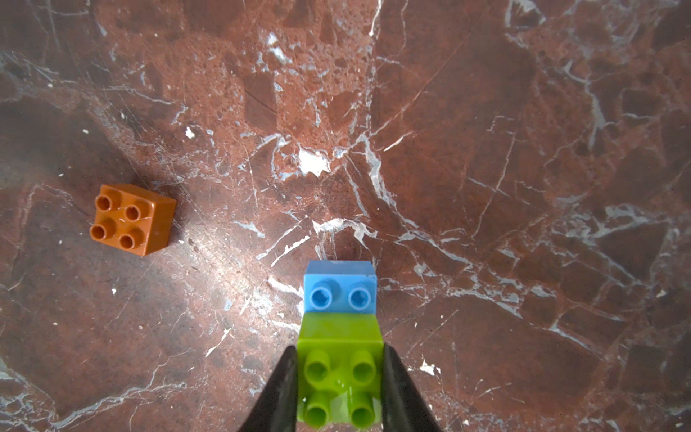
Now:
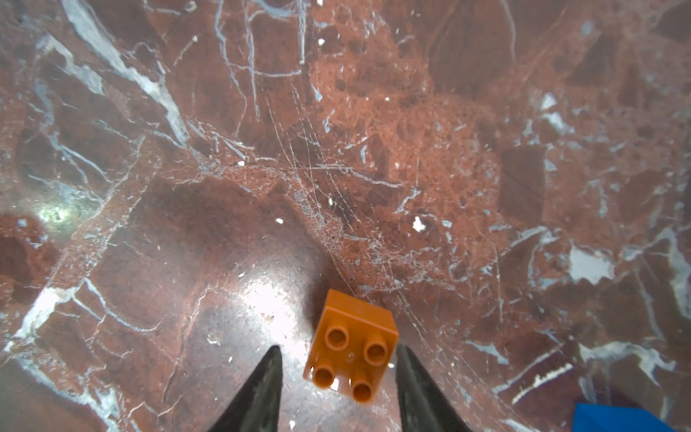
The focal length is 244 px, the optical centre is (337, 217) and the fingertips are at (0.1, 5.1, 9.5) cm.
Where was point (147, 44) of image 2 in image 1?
out of view
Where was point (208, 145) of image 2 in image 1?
[22, 70]
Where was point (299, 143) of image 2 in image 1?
[93, 69]
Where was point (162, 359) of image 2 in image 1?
[6, 244]
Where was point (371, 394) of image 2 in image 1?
[134, 244]
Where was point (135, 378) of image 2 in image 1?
out of view
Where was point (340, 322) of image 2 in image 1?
[105, 192]
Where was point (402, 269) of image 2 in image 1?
[182, 167]
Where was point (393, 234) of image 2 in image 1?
[172, 140]
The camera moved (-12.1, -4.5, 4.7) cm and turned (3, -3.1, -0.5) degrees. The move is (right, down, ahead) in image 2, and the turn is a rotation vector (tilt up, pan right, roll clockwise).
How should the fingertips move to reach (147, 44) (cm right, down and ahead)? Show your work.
Same point in image 1: out of view, so can't triangulate
Depth by eye ≈ 11.2 cm
Right of the camera ≈ -8.7 cm
Down from the camera ≈ -7.5 cm
Offset = (right, down, depth) - fingertips = (-8.7, -7.5, 11.2) - (0.1, 5.1, 9.5) = (-8.8, -12.6, 1.7) cm
Between the fingers? no
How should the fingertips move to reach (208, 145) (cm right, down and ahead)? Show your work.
Same point in image 1: (22, 70)
Lens distortion: small
With the camera's turn undone = (22, 70) rotated by (-3, 3.1, 0.5) degrees = (64, 93)
Shift in x = 64 - 208 = -144 px
Pixels from centre = 64 - 337 = -273 px
Depth = (focal length · move right - pixels from centre · move ahead) / shift = (244 · (-12.1) - (-273) · 4.7) / (-144) = (-2952.4 - (-1283.1)) / (-144) = -1669.3 / (-144) = 11.6 cm
Right of the camera ≈ -6.1 cm
Down from the camera ≈ -3.2 cm
Offset = (right, down, depth) - fingertips = (-6.1, -3.2, 11.6) - (0.1, 5.1, 9.5) = (-6.2, -8.3, 2.1) cm
Between the fingers? no
